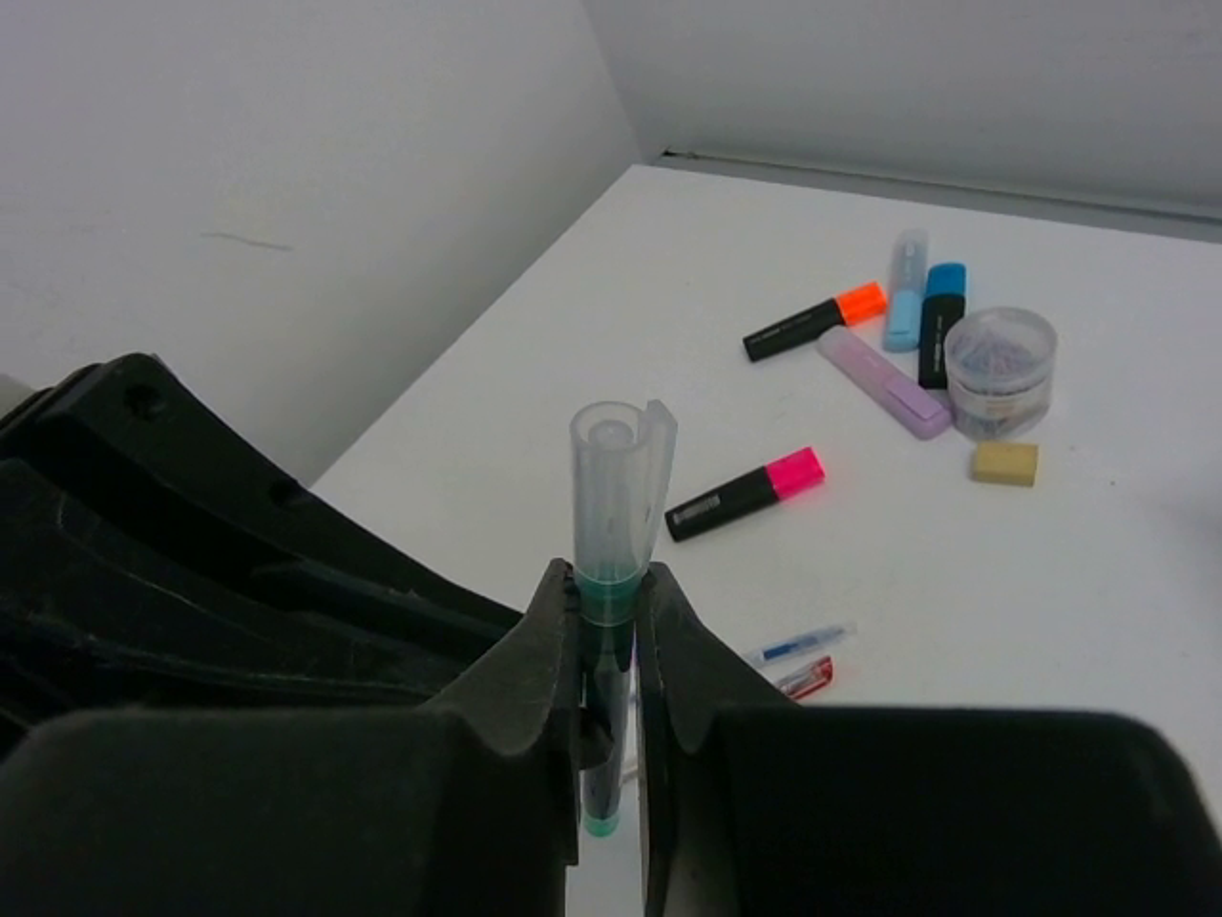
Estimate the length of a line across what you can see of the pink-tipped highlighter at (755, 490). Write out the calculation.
Physical size: about 10.4 cm
Endpoints: (668, 528), (819, 464)
Apparent size = sqrt((819 - 668)^2 + (528 - 464)^2) = 164 px
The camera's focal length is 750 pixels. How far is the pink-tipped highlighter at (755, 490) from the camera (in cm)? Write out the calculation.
Depth = focal length * physical size / apparent size = 750 * 10.4 / 164 = 47.6 cm
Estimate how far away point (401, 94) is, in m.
0.71
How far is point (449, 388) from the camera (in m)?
0.69
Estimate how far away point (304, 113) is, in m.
0.66
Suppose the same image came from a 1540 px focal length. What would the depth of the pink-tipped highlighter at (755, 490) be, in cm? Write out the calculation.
Depth = focal length * physical size / apparent size = 1540 * 10.4 / 164 = 97.7 cm
